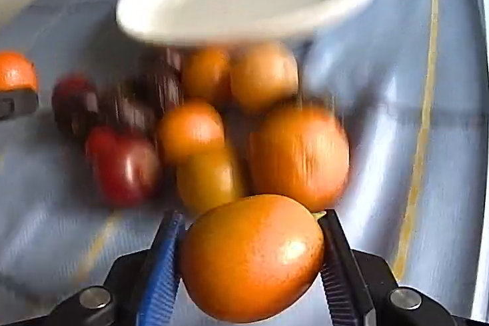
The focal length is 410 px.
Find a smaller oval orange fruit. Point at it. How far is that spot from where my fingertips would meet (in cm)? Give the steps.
Where the fingertips would meet: at (255, 231), depth ≈ 12.9 cm
Smaller oval orange fruit: at (191, 128), depth ≈ 22.1 cm
Ahead = object depth − fingertip depth = 22.1 − 12.9 = 9.2 cm
Right of the fingertips ≈ -3.4 cm
Down from the fingertips ≈ -3.1 cm
Total distance = √(ahead² + right² + down²) = √(9.2² + (-3.4)² + (-3.1)²) = 10.3 cm
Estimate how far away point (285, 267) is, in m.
0.097
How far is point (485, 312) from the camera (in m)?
0.131
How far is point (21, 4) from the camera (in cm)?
136.5
